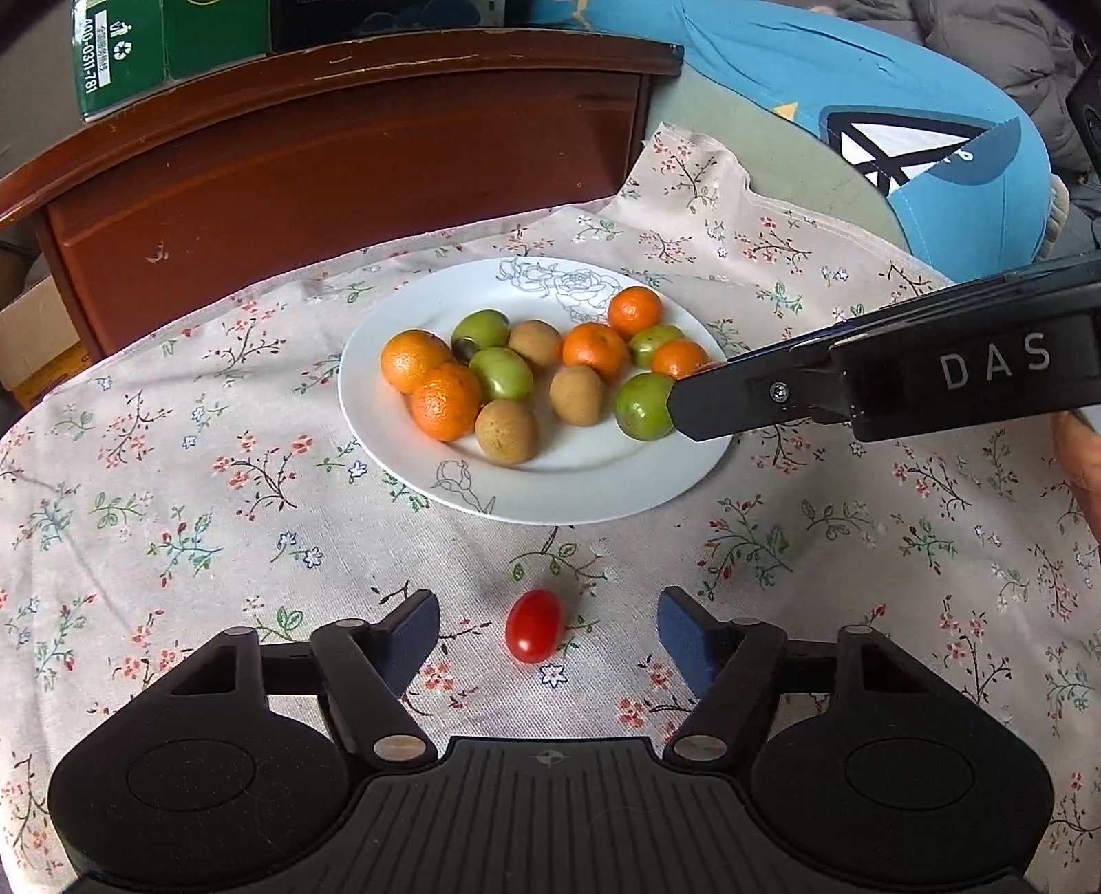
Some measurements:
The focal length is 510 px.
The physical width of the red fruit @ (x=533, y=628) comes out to 1.9cm.
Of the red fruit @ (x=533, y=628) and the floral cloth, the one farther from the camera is the floral cloth.
